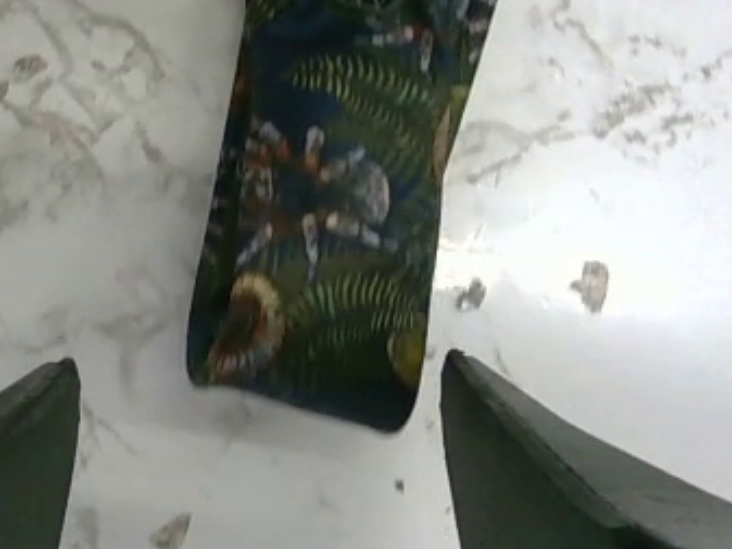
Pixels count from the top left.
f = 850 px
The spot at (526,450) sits 106 millimeters from the camera.
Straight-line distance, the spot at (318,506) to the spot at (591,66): 107 millimeters.
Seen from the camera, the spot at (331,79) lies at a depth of 143 millimeters.
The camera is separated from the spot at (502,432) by 115 millimeters.
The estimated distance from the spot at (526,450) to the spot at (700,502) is 21 millimeters.
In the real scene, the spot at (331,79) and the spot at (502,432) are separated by 65 millimeters, point to point.
